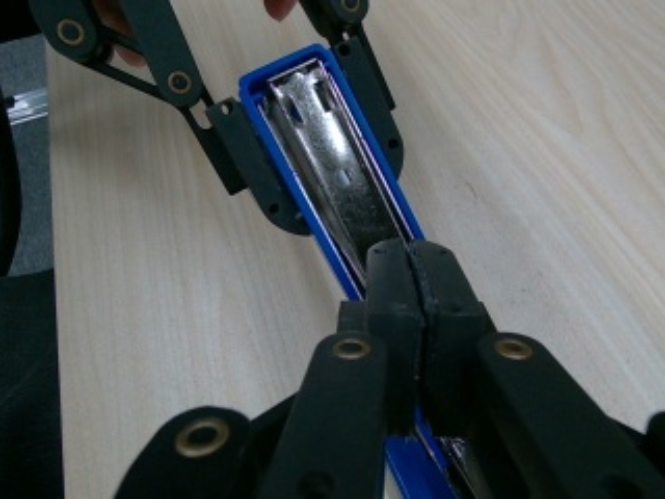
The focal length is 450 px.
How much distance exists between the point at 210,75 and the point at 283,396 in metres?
0.172

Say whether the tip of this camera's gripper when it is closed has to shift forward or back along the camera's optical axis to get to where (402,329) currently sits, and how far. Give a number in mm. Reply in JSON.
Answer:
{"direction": "back", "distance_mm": 38}

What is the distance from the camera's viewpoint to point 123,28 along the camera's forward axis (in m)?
0.111

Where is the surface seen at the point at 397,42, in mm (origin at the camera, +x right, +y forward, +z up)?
(35, 239, 111)

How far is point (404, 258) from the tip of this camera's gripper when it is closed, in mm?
22

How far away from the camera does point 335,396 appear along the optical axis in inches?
2.37

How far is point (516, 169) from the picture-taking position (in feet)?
0.635

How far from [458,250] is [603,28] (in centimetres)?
15.7

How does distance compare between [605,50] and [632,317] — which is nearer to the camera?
[632,317]

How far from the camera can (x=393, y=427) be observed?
78 mm

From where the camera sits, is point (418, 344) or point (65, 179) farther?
point (65, 179)

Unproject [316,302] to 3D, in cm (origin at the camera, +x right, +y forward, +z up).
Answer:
(-0.6, 17.7, -2.1)

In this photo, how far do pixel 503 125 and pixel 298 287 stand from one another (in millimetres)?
121

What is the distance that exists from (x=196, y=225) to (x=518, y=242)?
0.136 m

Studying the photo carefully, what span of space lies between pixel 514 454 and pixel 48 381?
19.1 centimetres

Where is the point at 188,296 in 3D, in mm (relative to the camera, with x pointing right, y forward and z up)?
(-57, 186, -19)

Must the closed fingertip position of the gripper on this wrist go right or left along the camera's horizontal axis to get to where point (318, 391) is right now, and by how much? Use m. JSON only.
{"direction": "left", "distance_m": 0.019}

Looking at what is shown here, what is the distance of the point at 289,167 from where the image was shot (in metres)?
0.113

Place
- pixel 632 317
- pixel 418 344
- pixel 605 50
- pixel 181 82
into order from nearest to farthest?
pixel 418 344 → pixel 181 82 → pixel 632 317 → pixel 605 50

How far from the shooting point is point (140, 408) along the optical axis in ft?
0.553

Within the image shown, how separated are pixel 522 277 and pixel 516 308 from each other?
0.044 feet

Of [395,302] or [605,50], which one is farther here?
[605,50]

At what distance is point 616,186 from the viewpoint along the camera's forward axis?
184 mm

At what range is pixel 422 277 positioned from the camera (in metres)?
0.084

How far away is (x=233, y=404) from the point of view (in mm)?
164

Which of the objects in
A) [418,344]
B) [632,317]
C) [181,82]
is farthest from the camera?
[632,317]

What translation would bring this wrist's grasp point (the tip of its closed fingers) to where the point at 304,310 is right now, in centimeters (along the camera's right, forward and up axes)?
(-2.8, 6.5, -1.7)
